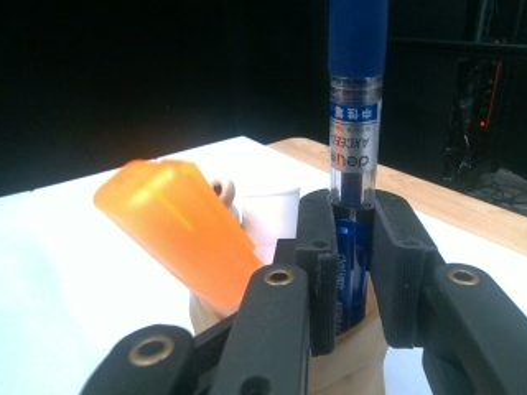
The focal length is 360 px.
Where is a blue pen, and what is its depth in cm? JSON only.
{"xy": [358, 15], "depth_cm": 6.7}
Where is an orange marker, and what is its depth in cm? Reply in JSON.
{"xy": [158, 201], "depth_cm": 7.2}
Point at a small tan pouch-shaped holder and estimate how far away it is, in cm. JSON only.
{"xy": [345, 372], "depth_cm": 11.0}
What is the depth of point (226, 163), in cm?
42.6
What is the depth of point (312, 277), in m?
0.07
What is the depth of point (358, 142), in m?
0.08
